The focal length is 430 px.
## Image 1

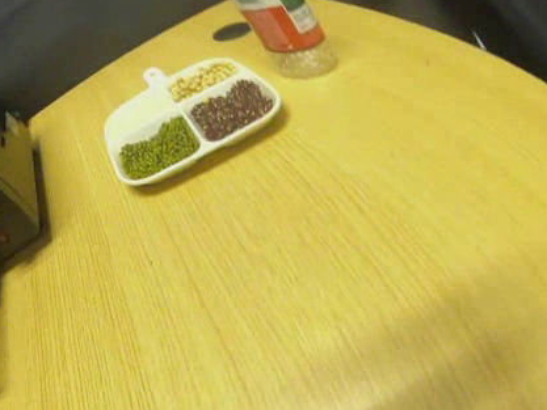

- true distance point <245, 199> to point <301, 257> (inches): 3
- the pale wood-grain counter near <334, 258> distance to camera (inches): 9
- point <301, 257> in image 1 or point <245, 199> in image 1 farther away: point <245, 199> in image 1
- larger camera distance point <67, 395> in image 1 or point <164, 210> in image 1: point <164, 210> in image 1
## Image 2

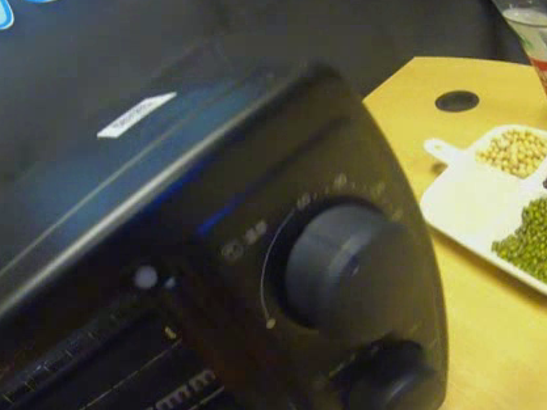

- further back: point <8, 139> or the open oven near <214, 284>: point <8, 139>
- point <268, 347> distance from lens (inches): 4
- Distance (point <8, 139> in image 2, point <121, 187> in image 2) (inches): 15
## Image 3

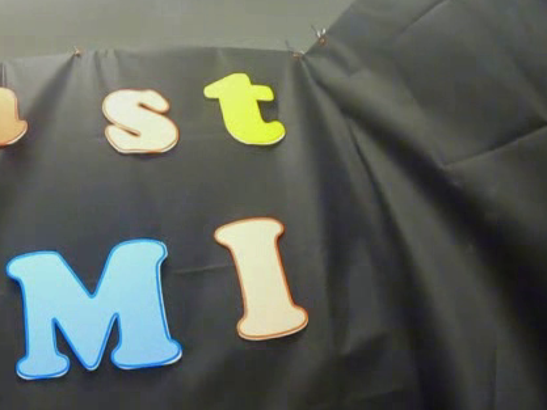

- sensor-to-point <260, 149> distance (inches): 43
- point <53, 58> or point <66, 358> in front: point <66, 358>
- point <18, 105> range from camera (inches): 36
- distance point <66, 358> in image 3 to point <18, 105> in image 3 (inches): 29
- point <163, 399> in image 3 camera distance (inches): 28
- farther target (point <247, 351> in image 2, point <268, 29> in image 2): point <268, 29> in image 2
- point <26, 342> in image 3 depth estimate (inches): 26
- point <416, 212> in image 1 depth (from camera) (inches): 9
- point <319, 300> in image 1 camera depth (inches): 9
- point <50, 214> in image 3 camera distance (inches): 32
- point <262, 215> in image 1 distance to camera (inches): 11
